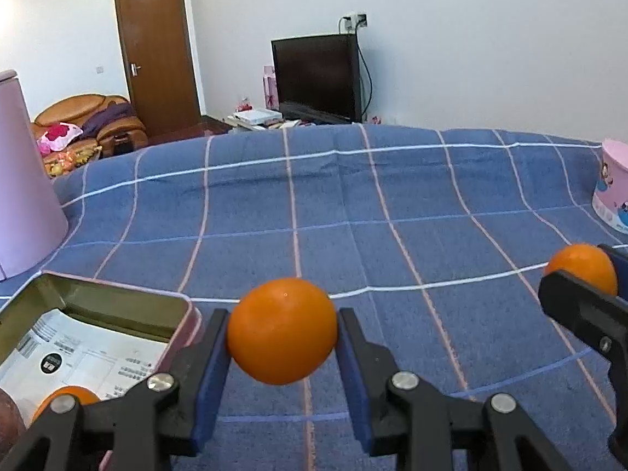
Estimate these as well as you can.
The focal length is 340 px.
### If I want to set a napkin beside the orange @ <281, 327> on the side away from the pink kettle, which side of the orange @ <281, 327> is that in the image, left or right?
Right.

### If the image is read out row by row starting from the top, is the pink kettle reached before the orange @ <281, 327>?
Yes.

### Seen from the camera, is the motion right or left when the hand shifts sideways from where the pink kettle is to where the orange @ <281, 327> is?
Right.

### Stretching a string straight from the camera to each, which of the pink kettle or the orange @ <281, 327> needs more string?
The pink kettle.

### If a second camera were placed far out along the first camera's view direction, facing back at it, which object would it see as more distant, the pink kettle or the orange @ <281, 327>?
The orange.

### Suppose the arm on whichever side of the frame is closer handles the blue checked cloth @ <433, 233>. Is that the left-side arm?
No.

